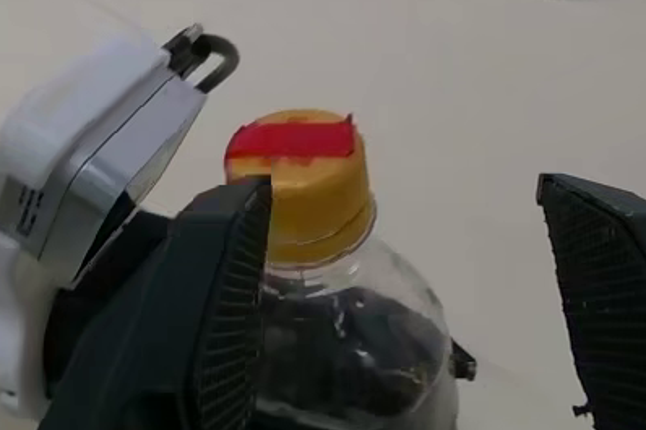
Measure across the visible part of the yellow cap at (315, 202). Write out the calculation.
Actual span ≈ 3.2 cm
Edges: (271, 113), (341, 253)
Span in the image = sqrt((341 - 271)^2 + (253 - 113)^2) = 157 px
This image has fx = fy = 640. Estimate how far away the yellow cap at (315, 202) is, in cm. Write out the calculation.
Distance = focal length * actual span / span in the image = 640 * 3.2 / 157 = 13.0 cm
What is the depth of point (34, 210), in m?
0.129
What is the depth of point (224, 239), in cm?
7.4
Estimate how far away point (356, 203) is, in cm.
12.1
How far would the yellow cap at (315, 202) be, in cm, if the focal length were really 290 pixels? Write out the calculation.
Distance = focal length * actual span / span in the image = 290 * 3.2 / 157 = 5.9 cm
